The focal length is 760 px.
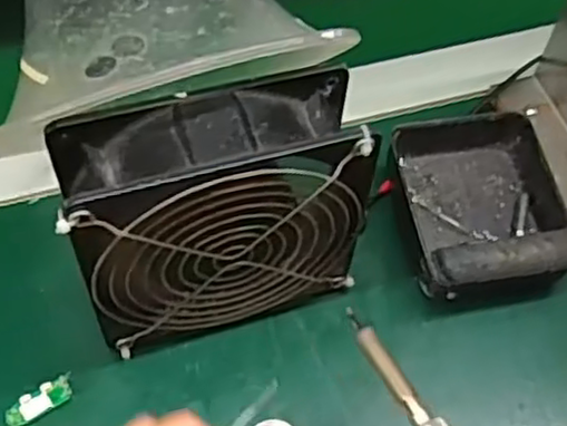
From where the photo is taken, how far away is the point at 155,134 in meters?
0.29

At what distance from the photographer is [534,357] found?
37.1cm

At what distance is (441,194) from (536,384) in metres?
0.11

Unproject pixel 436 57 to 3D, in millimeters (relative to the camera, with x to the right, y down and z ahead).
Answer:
(97, -99, 488)

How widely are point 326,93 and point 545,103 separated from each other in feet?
0.65

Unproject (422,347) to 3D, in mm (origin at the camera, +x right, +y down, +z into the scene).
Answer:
(68, 65, 367)

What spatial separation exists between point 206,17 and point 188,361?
0.16m

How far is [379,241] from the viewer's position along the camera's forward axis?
40.3 cm

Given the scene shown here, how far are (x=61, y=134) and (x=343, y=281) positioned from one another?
6.15 inches

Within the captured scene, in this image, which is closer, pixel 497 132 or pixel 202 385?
pixel 202 385

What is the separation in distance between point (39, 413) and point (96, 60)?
161 millimetres

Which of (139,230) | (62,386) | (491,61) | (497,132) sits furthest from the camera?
(491,61)

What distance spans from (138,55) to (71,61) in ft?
0.09

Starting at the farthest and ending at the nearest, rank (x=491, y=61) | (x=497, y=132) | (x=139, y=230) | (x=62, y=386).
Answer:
(x=491, y=61), (x=497, y=132), (x=62, y=386), (x=139, y=230)

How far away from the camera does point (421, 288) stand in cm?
38.5

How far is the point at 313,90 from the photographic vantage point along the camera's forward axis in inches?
12.19

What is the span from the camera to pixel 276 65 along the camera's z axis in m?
0.30

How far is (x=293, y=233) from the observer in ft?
1.06

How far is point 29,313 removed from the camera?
1.219 feet

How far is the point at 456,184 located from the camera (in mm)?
416

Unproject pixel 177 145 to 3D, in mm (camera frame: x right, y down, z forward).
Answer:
(-38, -25, 281)

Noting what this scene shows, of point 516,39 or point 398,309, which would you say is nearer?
point 398,309

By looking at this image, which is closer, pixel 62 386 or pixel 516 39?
pixel 62 386
